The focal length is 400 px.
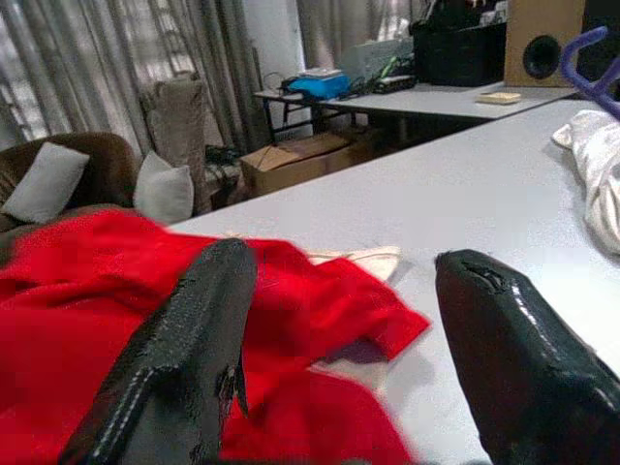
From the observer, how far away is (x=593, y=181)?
0.447 meters

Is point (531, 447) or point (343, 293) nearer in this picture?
point (531, 447)

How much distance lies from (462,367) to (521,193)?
20.06 inches

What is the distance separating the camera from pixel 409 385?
0.920 ft

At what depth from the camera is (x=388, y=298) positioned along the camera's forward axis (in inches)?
13.62

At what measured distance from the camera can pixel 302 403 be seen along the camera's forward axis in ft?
0.678

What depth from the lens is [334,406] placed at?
0.206 metres

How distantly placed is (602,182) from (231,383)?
48.7 cm

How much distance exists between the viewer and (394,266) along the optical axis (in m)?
0.401

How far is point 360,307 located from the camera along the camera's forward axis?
0.878 ft

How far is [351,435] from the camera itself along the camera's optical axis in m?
0.195

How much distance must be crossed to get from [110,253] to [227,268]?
7.17 inches

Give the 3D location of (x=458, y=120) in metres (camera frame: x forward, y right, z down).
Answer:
(0.972, 0.359, -0.280)

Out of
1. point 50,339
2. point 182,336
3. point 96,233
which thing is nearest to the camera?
point 182,336

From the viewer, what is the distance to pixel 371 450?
0.621 ft

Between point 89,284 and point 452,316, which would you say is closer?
point 452,316

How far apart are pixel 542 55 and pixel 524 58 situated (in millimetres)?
50

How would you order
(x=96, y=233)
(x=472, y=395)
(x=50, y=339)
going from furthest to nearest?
1. (x=96, y=233)
2. (x=50, y=339)
3. (x=472, y=395)

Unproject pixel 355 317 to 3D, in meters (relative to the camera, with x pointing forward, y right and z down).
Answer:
(0.264, 0.028, 0.055)

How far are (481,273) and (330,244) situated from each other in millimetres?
405

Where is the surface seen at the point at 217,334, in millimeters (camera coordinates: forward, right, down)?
(71, -17, 18)

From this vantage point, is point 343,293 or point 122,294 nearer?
point 122,294

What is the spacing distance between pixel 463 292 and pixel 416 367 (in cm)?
23.0
